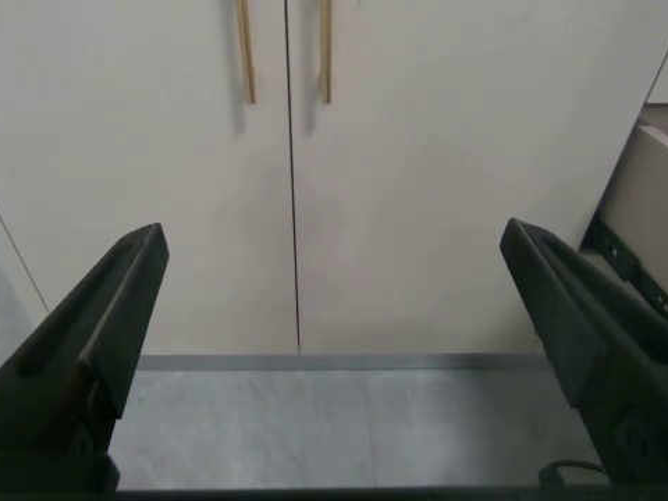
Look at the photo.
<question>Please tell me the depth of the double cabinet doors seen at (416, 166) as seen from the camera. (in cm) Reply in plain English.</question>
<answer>The camera sees the double cabinet doors seen at (416, 166) at a depth of 52.7 cm.</answer>
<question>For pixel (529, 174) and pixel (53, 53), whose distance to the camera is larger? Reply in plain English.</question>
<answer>Comparing how far pixel (529, 174) and pixel (53, 53) are from the camera, the farther is pixel (529, 174).</answer>
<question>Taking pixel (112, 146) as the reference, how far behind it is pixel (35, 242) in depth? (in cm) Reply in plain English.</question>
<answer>Relative to the camera, pixel (35, 242) is deeper than pixel (112, 146) by 7.4 cm.</answer>
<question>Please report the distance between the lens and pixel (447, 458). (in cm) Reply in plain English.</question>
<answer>The distance from the camera to pixel (447, 458) is 72.8 cm.</answer>
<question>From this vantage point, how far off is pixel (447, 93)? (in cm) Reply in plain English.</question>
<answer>In camera coordinates, pixel (447, 93) has a depth of 47.5 cm.</answer>
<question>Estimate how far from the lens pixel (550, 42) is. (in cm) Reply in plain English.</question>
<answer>From where the picture was taken, pixel (550, 42) is about 44.9 cm away.</answer>
